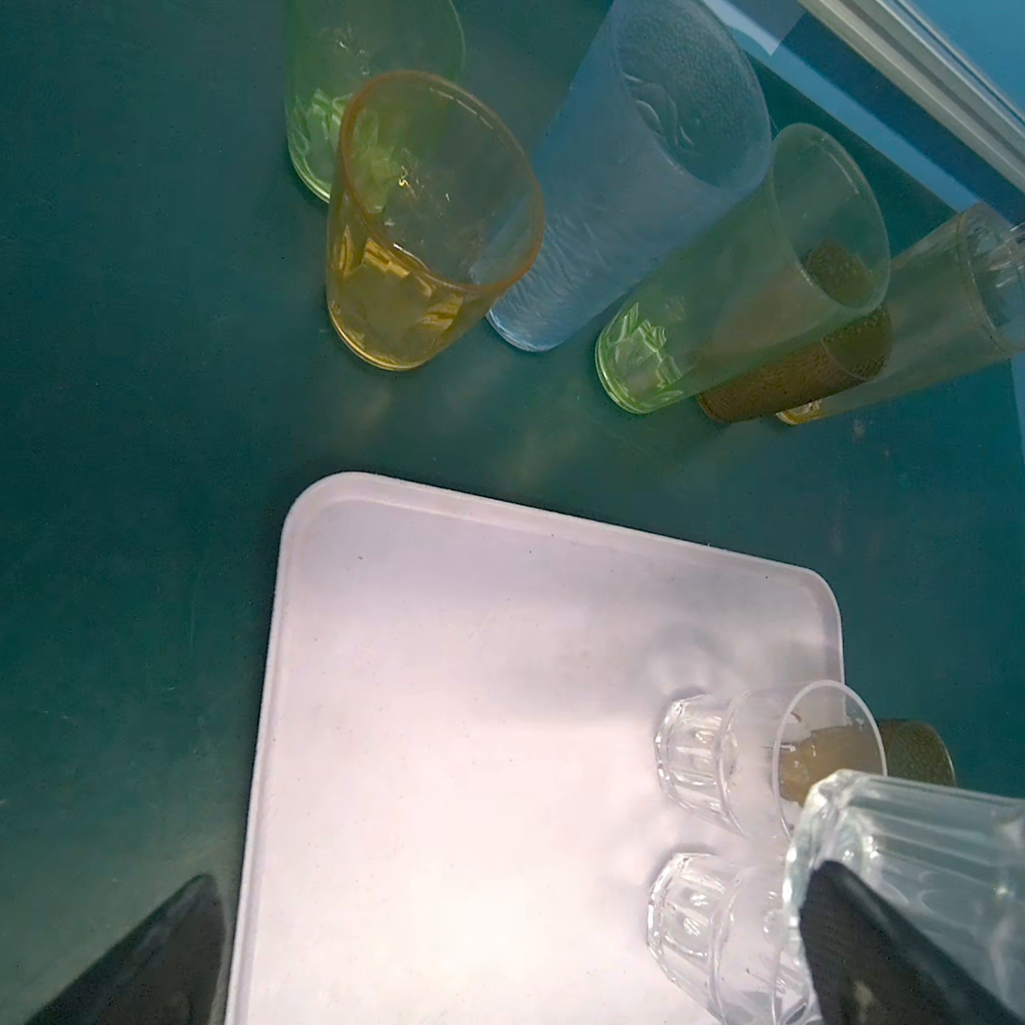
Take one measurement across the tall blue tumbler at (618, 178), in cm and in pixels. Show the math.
Actual span: about 7.7 cm
Edges: (542, 138), (706, 225)
Apparent span = sqrt((706 - 542)^2 + (225 - 138)^2) = 186 px
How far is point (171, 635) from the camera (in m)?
0.233
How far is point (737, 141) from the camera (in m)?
0.239
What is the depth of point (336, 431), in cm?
27.6
